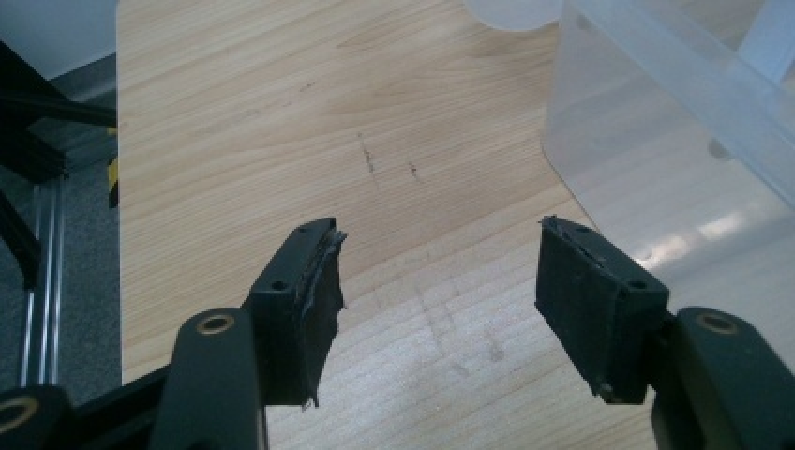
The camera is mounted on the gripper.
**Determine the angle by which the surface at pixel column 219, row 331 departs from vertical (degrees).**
~48 degrees

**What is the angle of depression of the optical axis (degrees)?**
~61 degrees

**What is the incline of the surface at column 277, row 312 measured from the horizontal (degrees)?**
~41 degrees

